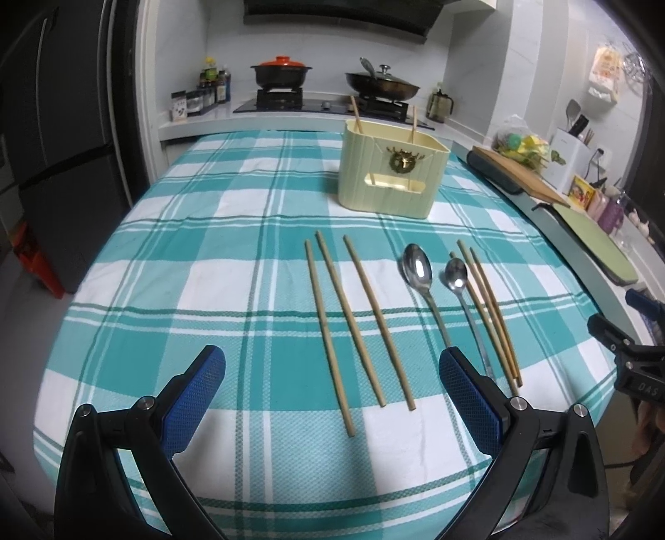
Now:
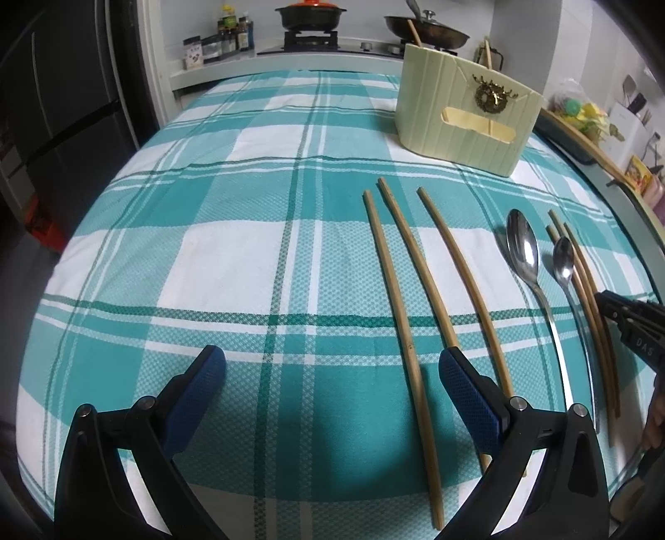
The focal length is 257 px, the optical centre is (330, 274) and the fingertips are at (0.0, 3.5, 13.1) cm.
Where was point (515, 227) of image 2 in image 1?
[410, 256]
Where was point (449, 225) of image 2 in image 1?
[361, 259]
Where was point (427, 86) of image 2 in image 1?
[354, 159]
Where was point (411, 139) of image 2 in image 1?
[345, 198]
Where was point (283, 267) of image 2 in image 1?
[254, 287]
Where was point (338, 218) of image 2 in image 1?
[288, 258]
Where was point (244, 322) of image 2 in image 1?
[232, 316]
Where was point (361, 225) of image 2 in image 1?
[302, 261]
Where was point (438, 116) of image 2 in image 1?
[363, 180]
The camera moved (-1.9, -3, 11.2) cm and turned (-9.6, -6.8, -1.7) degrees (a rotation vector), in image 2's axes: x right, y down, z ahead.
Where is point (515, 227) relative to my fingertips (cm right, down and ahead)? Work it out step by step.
Same point in image 1: (410, 256)
Lens distortion: too large to triangulate
Estimated depth ~ 16.6 cm
Right of the camera ~ 14.9 cm
Down from the camera ~ -3.9 cm
From the fingertips = (right, down, depth) - fingertips = (14.9, -3.9, 16.6) - (0.0, 3.5, 13.1) = (14.9, -7.4, 3.5) cm
Would closing now pinch that exact spot? no
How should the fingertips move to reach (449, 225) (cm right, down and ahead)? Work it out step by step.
Same point in image 1: (361, 259)
Lens distortion: too large to triangulate
Estimated depth ~ 18.8 cm
Right of the camera ~ 9.5 cm
Down from the camera ~ -4.0 cm
From the fingertips = (right, down, depth) - fingertips = (9.5, -4.0, 18.8) - (0.0, 3.5, 13.1) = (9.5, -7.5, 5.7) cm
Would closing now pinch that exact spot? no
